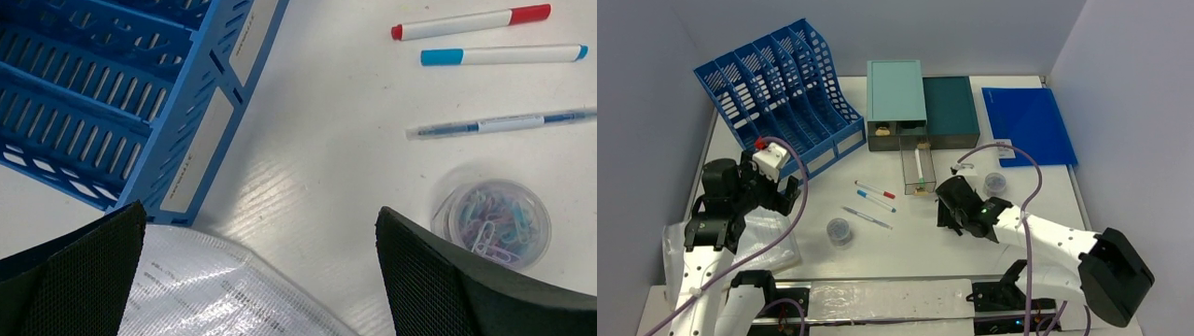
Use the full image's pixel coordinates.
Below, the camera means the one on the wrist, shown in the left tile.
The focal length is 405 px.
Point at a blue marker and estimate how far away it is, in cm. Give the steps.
Location: (502, 54)
Edges: (420, 58), (587, 52)
Apparent span = √((587 − 420)² + (58 − 52)²) = 167 px
True span ≈ 12.5 cm
Depth = focal length × true span / apparent span = 405 × 12.5 / 167 = 30.3 cm
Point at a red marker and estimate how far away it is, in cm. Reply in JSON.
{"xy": [471, 21], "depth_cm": 32.1}
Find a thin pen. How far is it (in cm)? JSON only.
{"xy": [507, 124], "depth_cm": 30.4}
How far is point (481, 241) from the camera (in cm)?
25.0
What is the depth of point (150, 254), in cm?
31.6
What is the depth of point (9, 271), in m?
0.08
